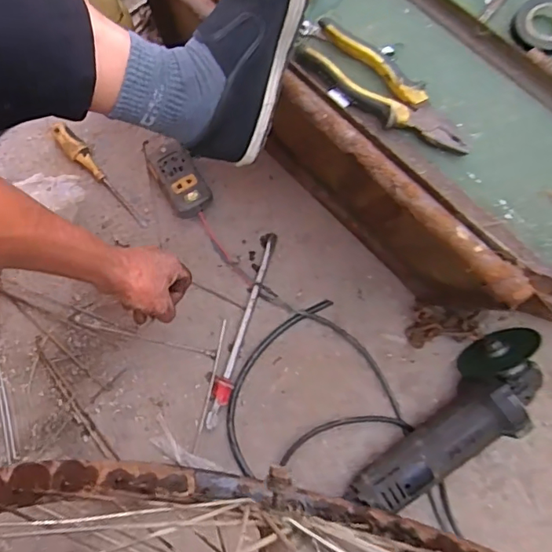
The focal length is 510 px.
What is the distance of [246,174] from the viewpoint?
80.4cm

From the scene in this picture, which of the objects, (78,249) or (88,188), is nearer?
(78,249)

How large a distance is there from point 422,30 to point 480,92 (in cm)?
8.9

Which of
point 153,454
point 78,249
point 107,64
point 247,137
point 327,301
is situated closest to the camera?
point 107,64

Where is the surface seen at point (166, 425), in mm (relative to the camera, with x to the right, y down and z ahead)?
(-150, 195, 710)

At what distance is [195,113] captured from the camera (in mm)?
465

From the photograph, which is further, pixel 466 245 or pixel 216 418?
pixel 216 418

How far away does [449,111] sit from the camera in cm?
54.7

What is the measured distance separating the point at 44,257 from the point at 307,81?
314 mm

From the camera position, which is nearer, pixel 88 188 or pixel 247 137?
pixel 247 137

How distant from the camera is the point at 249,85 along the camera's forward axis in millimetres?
468

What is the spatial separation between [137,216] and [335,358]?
350mm

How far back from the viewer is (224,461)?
71.1cm

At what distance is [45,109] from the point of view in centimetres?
39.4

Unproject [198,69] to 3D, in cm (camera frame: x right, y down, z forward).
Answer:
(-7.1, -19.0, 44.7)

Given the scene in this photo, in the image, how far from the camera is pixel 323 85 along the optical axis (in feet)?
1.76

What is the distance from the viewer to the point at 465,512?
30.12 inches

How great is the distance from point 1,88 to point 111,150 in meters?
0.43

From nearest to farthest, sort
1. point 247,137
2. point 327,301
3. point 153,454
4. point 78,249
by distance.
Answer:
1. point 78,249
2. point 247,137
3. point 153,454
4. point 327,301

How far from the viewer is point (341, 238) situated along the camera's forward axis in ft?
2.60

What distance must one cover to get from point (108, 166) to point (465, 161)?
1.633 ft

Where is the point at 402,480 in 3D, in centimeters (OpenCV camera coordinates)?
(14.0, 23.4, 70.2)

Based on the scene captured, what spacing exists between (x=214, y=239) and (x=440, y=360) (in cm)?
35.0
